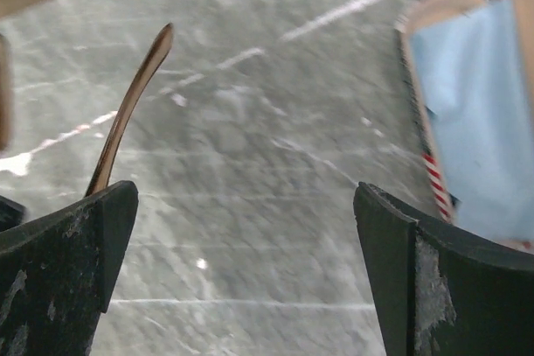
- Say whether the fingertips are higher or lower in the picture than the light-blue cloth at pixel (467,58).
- lower
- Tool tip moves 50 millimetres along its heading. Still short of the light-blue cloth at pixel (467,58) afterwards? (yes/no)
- yes
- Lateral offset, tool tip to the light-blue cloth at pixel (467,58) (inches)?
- 5.0 inches right
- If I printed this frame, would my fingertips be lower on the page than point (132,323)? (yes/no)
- no
